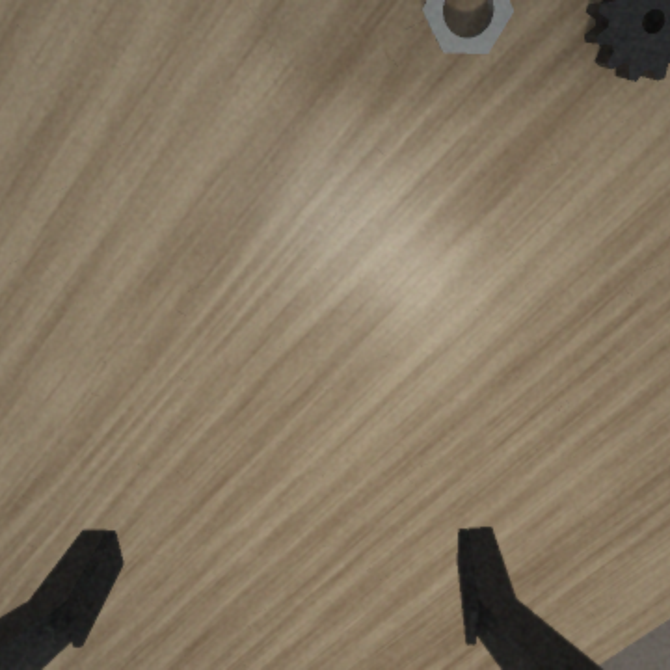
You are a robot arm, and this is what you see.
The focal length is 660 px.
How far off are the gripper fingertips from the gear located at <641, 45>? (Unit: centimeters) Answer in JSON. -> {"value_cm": 24.2}
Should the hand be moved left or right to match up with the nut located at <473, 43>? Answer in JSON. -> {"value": "right"}
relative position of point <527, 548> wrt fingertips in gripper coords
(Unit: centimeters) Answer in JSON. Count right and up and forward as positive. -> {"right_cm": 10.4, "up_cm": -20.5, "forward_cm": 21.1}
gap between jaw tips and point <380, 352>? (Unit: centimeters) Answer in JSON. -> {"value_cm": 22.1}
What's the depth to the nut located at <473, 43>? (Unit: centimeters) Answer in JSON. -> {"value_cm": 27.0}
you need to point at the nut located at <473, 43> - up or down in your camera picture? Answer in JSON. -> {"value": "up"}
